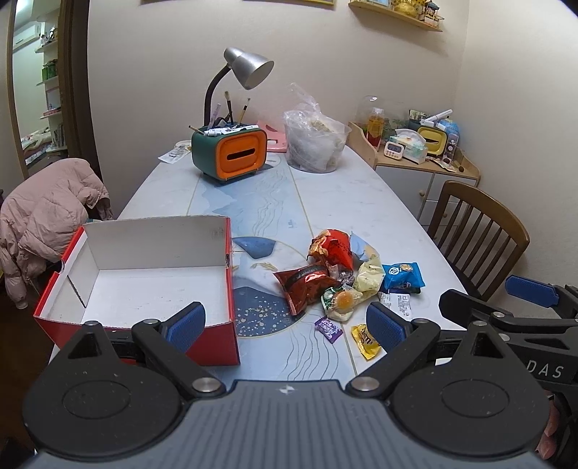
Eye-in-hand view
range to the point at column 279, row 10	0.818 m
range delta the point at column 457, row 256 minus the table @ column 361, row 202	0.283 m
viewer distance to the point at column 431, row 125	1.055 m
